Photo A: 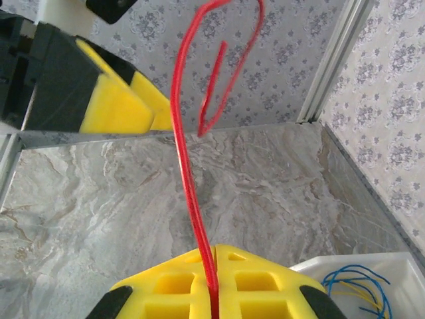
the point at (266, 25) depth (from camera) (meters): 0.519
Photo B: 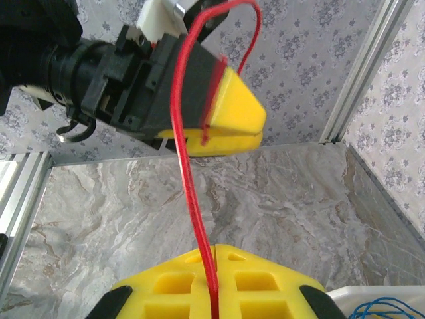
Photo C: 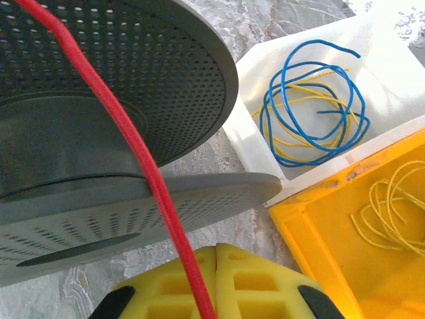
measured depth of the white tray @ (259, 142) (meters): 0.223
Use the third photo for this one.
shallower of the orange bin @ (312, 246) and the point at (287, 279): point at (287, 279)
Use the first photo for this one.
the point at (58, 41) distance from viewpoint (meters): 0.135
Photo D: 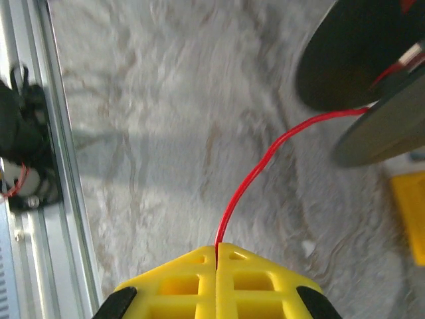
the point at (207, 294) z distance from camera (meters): 0.061
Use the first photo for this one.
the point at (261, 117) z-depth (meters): 0.710
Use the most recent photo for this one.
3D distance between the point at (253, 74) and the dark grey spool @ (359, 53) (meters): 0.266
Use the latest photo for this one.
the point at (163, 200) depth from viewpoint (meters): 0.379
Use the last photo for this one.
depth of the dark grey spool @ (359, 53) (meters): 0.177
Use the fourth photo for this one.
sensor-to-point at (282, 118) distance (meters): 0.414
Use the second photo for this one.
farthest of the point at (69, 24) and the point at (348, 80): point at (348, 80)
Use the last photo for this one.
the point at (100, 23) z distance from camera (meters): 0.447
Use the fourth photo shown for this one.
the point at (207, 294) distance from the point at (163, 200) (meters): 0.328
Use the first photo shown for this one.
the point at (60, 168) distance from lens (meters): 0.521
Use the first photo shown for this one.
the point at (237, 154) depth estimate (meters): 0.584
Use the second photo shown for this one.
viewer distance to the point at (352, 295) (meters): 0.340
